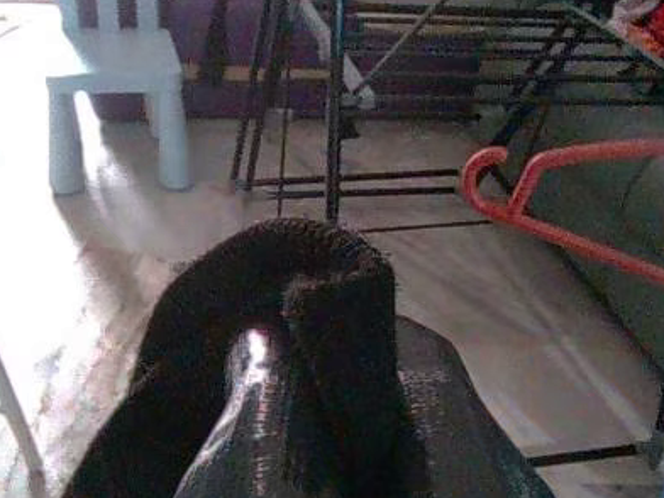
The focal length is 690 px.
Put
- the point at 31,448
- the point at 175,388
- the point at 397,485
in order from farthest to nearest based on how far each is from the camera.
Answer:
1. the point at 31,448
2. the point at 175,388
3. the point at 397,485

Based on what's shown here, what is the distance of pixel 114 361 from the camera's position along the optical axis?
111.2 cm

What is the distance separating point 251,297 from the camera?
9.2cm

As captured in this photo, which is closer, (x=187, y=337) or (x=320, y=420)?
(x=320, y=420)

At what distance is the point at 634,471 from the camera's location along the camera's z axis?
1.078m

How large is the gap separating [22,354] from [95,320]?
0.454 feet

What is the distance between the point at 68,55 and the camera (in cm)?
142.1

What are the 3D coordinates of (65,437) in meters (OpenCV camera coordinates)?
(-0.399, 0.281, 0.974)

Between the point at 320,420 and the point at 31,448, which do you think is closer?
the point at 320,420

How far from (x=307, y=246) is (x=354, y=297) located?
0.73 inches

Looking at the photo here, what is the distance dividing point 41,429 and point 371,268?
3.435 feet

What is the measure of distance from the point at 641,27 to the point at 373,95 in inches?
35.75

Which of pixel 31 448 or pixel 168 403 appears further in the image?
pixel 31 448

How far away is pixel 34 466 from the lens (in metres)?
0.897

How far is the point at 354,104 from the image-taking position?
2.717ft

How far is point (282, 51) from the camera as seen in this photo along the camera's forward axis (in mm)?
1143

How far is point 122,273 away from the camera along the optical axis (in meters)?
1.294

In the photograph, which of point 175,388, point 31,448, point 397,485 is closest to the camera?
point 397,485

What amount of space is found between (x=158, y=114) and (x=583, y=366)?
106.5 centimetres

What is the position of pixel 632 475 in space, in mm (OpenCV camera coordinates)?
(473, 358, 1074)

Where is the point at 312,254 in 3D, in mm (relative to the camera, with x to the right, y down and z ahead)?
(-2, 1, 80)

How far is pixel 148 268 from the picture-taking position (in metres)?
1.318
